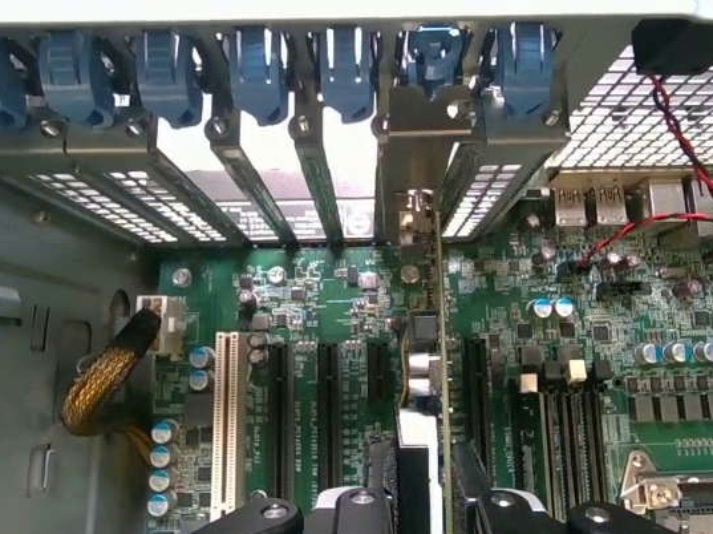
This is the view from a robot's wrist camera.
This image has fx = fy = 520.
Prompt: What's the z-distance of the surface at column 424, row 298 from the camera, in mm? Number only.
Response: 229

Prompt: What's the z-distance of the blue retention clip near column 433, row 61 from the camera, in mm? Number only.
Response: 120

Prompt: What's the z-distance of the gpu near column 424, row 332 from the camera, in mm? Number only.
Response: 163

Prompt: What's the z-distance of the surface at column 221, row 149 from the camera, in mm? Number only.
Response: 131

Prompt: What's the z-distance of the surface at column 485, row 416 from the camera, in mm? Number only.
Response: 216

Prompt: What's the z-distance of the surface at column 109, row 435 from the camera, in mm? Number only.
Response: 201

